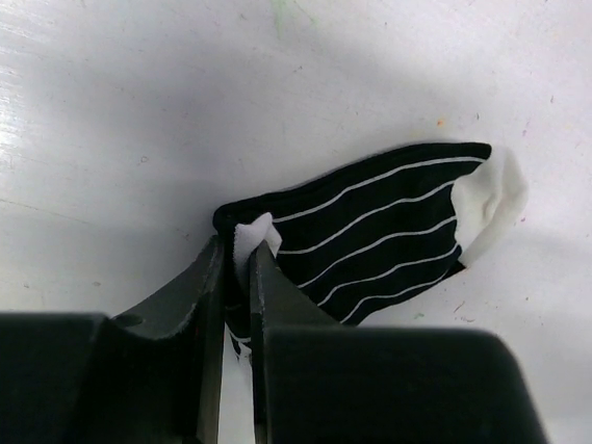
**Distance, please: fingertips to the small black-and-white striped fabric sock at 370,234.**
0.063 m.

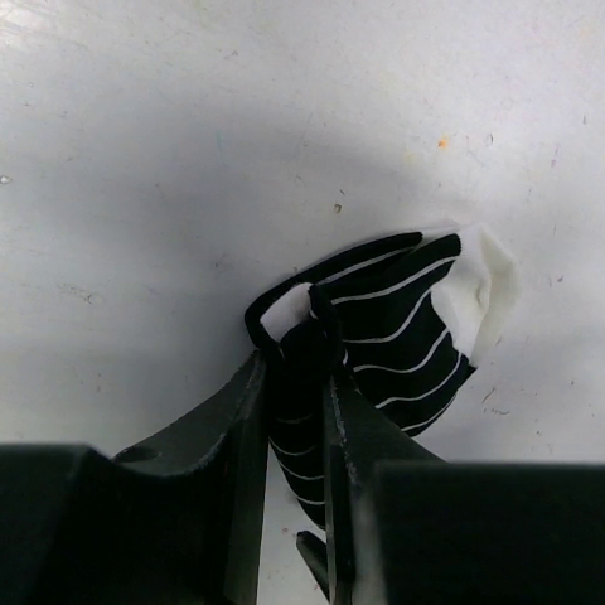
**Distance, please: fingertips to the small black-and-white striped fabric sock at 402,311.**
0.036 m.

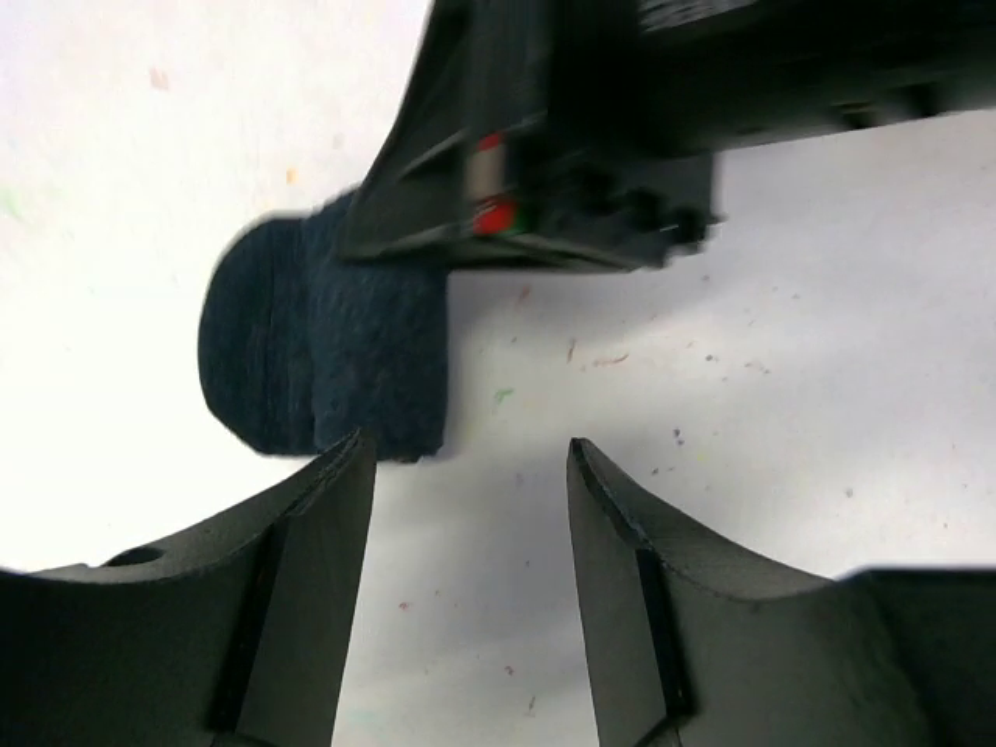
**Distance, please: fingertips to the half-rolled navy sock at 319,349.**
0.070 m.

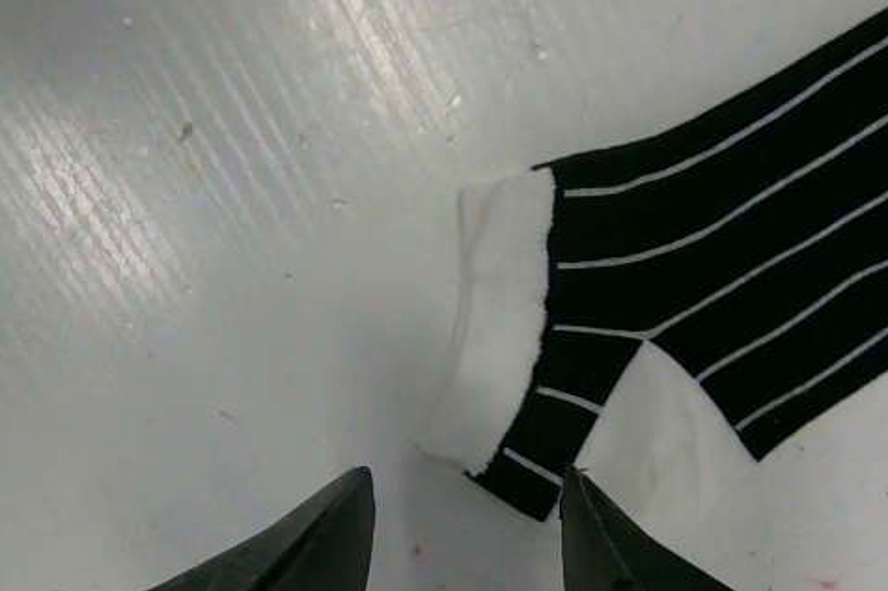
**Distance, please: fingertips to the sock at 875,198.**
0.122 m.

